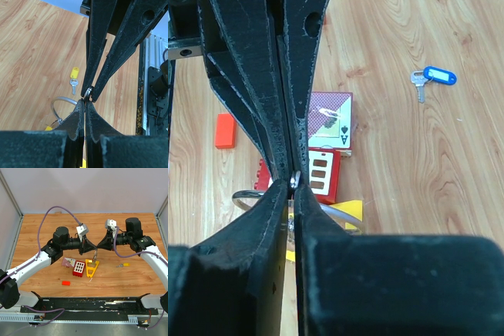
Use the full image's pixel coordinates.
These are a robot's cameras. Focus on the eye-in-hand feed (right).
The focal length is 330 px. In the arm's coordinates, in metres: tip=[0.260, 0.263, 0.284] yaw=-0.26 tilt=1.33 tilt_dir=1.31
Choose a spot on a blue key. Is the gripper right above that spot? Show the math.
Blue key: at (433, 78)
Spot straight below the gripper: (309, 264)
Offset right in the picture ≈ 0.182 m
Offset up in the picture ≈ 0.252 m
Picture right, in the arm's axes = (cos(yaw), sin(yaw)) = (cos(-0.26), sin(-0.26)) = (0.966, -0.257)
Picture up, in the arm's axes = (-sin(yaw), cos(yaw)) = (0.257, 0.966)
Move = offset right · picture right + offset up · picture up = 0.182 · (0.966, -0.257) + 0.252 · (0.257, 0.966) = (0.241, 0.197) m
Target = tip + move = (0.260, 0.263) + (0.241, 0.197) = (0.501, 0.460) m
Distance to move = √(0.241² + 0.197²) = 0.311 m
Lined up (within 0.02 m)? 0.311 ≥ 0.02, so no
